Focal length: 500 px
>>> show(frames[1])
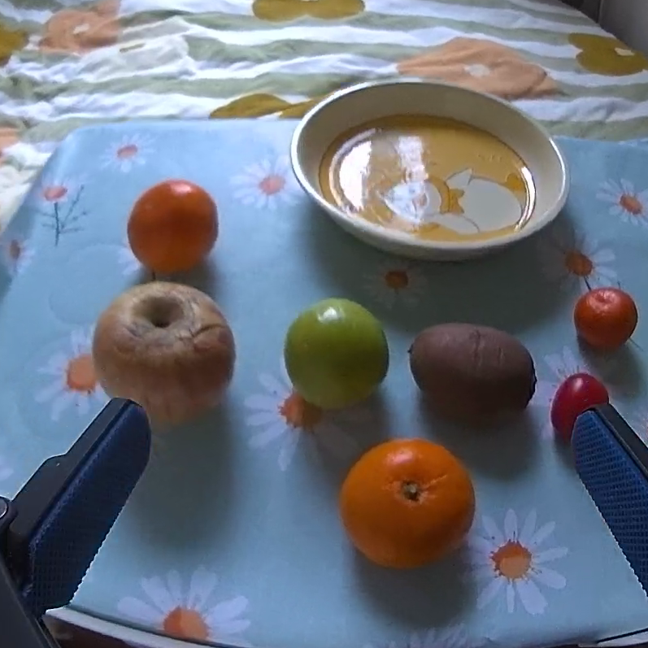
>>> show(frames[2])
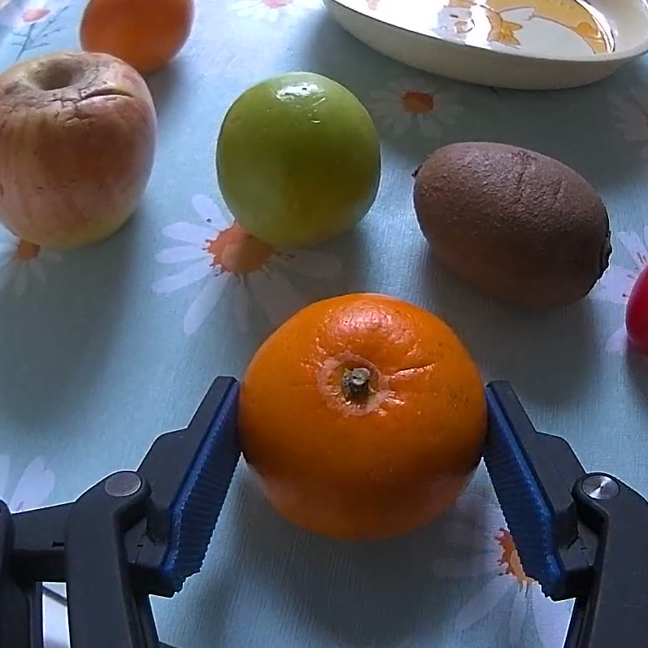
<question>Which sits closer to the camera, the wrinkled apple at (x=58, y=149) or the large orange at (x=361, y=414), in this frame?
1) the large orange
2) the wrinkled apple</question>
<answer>1</answer>
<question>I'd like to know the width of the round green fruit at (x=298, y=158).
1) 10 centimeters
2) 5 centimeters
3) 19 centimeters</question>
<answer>2</answer>
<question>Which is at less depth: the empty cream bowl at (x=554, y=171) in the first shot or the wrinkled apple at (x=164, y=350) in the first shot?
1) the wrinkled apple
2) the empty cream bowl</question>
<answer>1</answer>
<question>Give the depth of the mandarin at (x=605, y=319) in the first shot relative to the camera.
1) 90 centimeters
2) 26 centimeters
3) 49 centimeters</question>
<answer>2</answer>
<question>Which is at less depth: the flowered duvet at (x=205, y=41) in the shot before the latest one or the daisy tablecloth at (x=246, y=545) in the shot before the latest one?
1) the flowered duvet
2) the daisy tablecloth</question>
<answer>2</answer>
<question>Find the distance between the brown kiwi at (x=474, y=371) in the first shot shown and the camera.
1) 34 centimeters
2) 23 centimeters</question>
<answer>2</answer>
